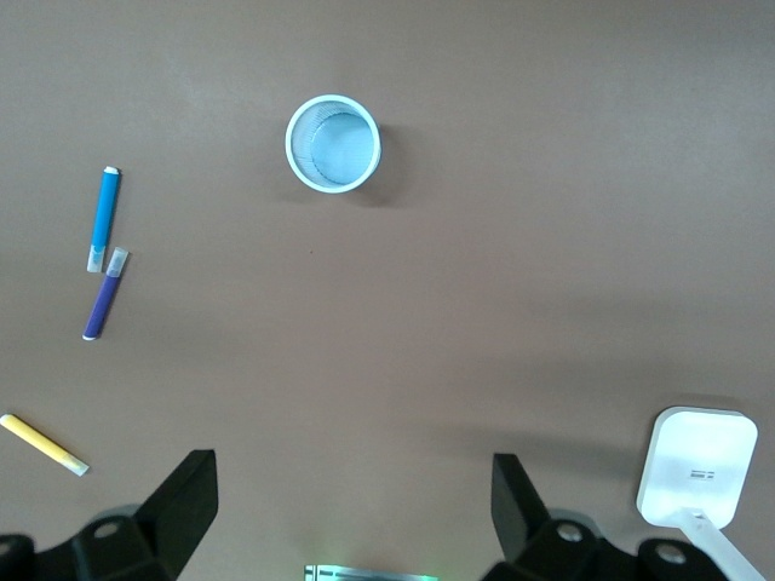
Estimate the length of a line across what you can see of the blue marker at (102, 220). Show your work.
True size ~ 13.6 cm
Endpoints: (93, 272), (113, 167)
Size in pixels = sqrt((113 - 93)**2 + (272 - 167)**2) = 107 px
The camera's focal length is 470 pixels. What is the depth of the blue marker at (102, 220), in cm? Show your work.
Distance = focal length * true size / size in pixels = 470 * 13.6 / 107 = 59.7 cm
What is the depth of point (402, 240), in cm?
56.1
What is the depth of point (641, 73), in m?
0.503
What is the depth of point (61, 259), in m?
0.592
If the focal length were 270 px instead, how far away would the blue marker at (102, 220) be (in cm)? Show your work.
Distance = focal length * true size / size in pixels = 270 * 13.6 / 107 = 34.3 cm
